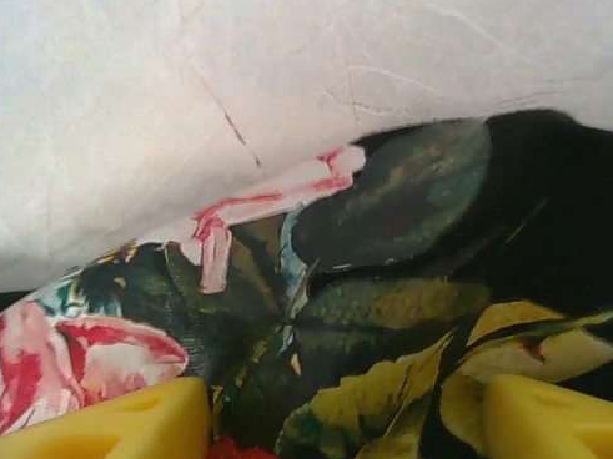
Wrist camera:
Seen from the camera, the spot at pixel <551, 420> lies at a depth of 69 mm.
Seen from the camera, the spot at pixel <328, 124> lies at a depth of 120 mm.
Seen from the camera, the spot at pixel <410, 70> lies at a depth of 114 mm.
Seen from the camera, the spot at pixel <121, 114> lies at a depth of 138 mm.
